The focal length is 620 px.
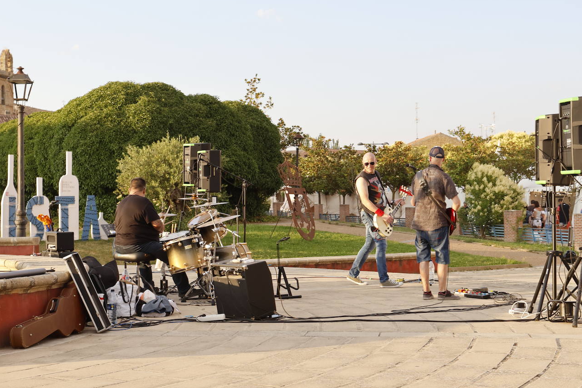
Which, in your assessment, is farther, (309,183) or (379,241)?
(309,183)

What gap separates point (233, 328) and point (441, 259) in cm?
282

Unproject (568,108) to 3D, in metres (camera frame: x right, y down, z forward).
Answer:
(2.67, -0.82, 5.91)

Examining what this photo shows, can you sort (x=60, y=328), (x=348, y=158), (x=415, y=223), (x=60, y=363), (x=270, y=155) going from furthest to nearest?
1. (x=348, y=158)
2. (x=270, y=155)
3. (x=415, y=223)
4. (x=60, y=328)
5. (x=60, y=363)

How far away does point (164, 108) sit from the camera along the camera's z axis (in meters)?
27.8

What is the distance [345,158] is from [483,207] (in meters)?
19.3

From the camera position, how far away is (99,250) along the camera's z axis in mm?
16663

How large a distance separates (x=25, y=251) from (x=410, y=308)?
345 inches

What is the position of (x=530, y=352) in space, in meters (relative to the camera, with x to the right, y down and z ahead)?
(1.82, 1.21, 4.70)

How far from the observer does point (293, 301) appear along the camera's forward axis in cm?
779

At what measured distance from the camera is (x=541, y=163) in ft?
20.6

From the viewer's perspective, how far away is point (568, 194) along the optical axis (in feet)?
22.3

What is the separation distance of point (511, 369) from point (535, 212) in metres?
21.4

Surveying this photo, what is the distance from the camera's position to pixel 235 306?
6.42 m

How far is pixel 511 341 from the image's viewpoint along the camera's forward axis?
200 inches

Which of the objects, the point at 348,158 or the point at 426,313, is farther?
the point at 348,158

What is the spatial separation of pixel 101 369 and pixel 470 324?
3.42 m

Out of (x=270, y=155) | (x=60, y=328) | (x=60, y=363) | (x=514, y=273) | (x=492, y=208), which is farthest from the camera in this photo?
(x=270, y=155)

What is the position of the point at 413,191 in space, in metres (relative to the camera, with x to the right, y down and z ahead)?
(1.54, -0.03, 7.75)

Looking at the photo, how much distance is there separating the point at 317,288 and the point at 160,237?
92.5 inches

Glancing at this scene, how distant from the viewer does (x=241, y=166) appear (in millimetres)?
29091

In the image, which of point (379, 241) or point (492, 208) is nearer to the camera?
point (379, 241)

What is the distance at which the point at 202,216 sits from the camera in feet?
25.9
